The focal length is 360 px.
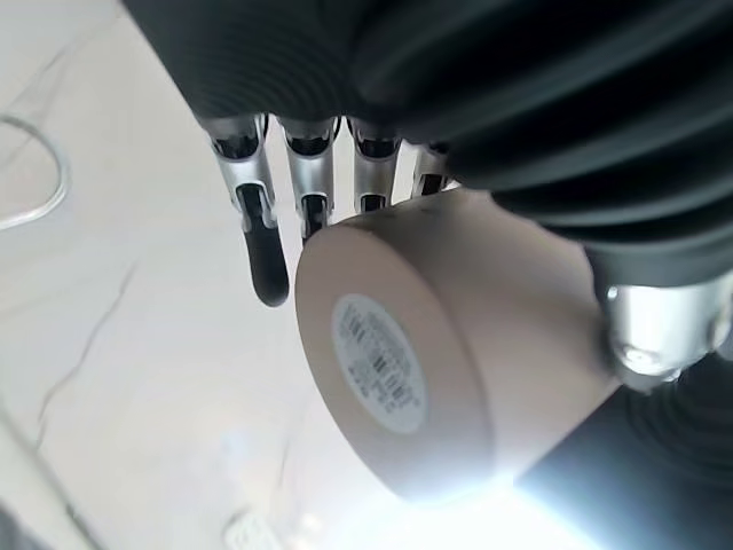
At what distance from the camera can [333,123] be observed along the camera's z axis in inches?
3.83

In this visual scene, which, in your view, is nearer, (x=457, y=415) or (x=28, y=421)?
(x=457, y=415)

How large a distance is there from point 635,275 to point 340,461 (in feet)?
2.704

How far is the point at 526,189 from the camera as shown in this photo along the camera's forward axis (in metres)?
0.062

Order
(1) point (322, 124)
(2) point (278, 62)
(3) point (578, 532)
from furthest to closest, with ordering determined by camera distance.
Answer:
(3) point (578, 532) → (1) point (322, 124) → (2) point (278, 62)

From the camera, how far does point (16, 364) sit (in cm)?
59.5

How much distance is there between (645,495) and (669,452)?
1.6cm

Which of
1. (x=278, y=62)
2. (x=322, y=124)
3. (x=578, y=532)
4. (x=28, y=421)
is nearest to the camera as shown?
(x=278, y=62)

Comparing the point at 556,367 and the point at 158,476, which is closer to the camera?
the point at 556,367

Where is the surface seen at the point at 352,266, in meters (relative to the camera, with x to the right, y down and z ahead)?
(-0.005, -0.007, 0.093)

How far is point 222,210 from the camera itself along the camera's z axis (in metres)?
0.889

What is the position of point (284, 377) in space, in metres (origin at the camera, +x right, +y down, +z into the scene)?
(-0.196, 0.188, 0.801)

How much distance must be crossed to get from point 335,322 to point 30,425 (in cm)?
74.2

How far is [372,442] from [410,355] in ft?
0.155

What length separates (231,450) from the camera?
698 millimetres

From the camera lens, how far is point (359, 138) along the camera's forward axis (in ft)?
0.387

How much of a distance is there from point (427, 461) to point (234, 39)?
10.5 cm

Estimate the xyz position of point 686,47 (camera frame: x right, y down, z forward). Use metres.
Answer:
(0.037, -0.029, 0.040)

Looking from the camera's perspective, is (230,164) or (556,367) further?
(230,164)

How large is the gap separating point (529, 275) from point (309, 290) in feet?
0.229

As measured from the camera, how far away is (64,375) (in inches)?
24.43

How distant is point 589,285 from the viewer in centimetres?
8.5

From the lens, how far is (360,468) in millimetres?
803
